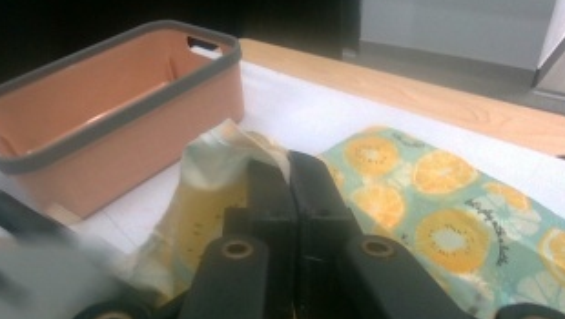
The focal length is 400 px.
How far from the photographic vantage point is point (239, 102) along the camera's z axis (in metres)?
0.451

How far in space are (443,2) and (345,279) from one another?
1.825m

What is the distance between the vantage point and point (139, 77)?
1.753 feet

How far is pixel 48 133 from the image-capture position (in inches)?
18.79

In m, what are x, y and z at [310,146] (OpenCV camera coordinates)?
(0.028, -0.013, 0.410)

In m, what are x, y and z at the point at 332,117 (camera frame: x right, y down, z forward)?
(0.054, -0.047, 0.449)

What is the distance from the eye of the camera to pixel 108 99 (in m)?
0.516

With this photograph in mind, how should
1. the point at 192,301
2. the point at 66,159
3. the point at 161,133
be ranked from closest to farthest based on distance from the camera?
the point at 192,301
the point at 66,159
the point at 161,133

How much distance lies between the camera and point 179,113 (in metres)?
0.389

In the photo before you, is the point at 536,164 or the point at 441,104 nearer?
the point at 536,164

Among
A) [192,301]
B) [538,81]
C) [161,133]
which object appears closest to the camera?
[192,301]

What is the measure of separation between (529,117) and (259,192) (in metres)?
0.440

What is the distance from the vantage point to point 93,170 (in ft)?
1.129

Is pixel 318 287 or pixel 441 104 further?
pixel 441 104

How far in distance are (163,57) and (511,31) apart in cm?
149.4

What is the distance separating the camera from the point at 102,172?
1.153ft

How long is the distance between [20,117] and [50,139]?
0.044m

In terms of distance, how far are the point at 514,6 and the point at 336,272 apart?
176.7cm

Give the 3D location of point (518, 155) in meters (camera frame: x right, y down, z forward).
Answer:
(0.205, -0.003, 0.364)

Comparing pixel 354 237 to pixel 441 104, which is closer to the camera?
pixel 354 237

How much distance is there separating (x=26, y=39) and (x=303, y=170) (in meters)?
0.698

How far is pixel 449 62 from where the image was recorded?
1.759 m

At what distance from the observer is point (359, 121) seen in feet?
1.428
